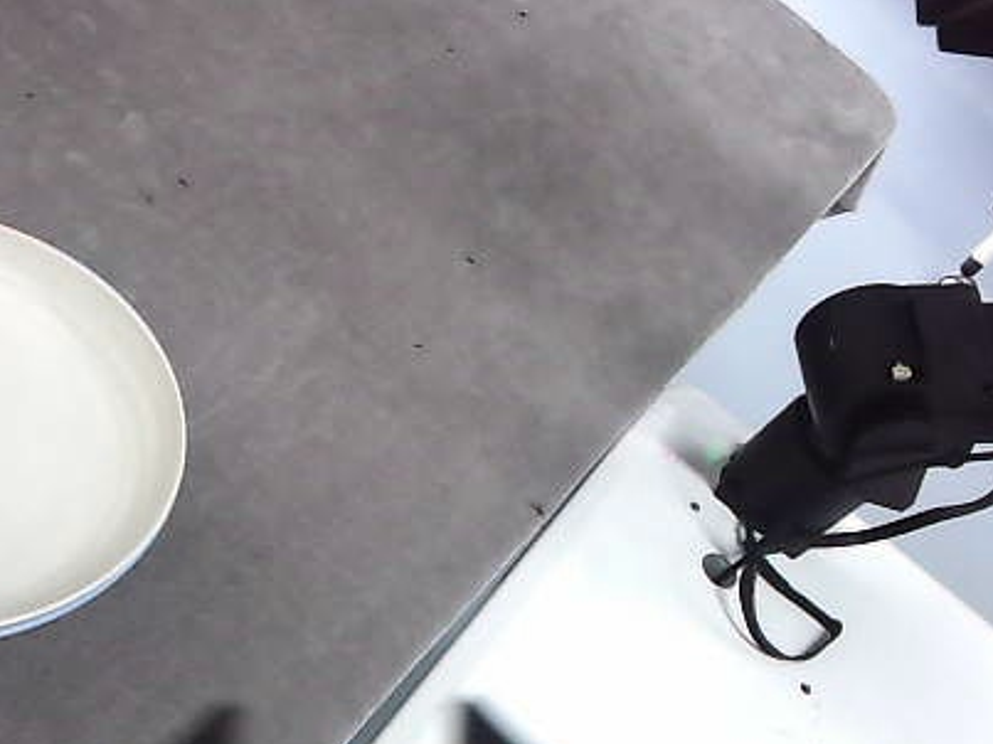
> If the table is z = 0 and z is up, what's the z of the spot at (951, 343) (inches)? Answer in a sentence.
It's 6.1 inches up.
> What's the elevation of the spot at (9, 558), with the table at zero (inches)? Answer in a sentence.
Its height is 0.0 inches.
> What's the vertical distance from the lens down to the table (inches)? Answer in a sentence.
The camera is at 16.1 inches.
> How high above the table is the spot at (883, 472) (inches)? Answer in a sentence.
Its height is 3.7 inches.
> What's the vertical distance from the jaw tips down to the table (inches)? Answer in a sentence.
The tips are 11.8 inches up.
